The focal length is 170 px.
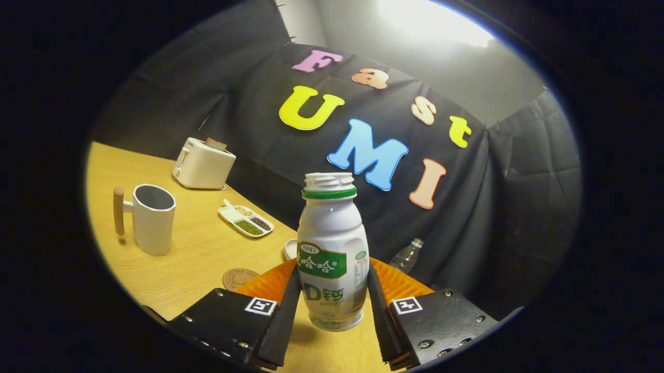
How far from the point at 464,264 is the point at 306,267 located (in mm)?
969

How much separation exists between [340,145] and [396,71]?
68.3 centimetres

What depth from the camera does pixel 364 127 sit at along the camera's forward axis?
0.72 m

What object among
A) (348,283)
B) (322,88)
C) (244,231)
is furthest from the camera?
(322,88)

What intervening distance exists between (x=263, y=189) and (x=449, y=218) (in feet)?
3.10

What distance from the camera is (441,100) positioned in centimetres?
72.1

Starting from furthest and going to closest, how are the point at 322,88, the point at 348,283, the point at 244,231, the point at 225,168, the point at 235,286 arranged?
the point at 322,88 > the point at 225,168 > the point at 244,231 > the point at 235,286 > the point at 348,283

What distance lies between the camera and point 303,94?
0.70 meters

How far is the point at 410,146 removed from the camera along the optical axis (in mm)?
731

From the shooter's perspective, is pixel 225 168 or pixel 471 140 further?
pixel 471 140

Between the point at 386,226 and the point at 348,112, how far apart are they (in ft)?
2.11

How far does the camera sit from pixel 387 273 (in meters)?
0.11

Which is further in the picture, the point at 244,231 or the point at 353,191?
the point at 244,231

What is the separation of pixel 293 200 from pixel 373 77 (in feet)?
2.81

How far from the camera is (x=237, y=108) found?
0.69m

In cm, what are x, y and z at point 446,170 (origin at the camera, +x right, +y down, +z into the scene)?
(57.9, -13.8, 74.0)

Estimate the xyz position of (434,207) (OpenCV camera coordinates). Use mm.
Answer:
(498, 84, 750)

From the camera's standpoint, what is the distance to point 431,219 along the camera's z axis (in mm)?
754

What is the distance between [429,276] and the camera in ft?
2.41

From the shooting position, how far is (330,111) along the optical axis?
0.71 meters

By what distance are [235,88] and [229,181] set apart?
0.64 metres

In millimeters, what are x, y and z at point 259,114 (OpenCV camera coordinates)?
(-381, -452, 706)

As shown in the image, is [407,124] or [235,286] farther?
[407,124]
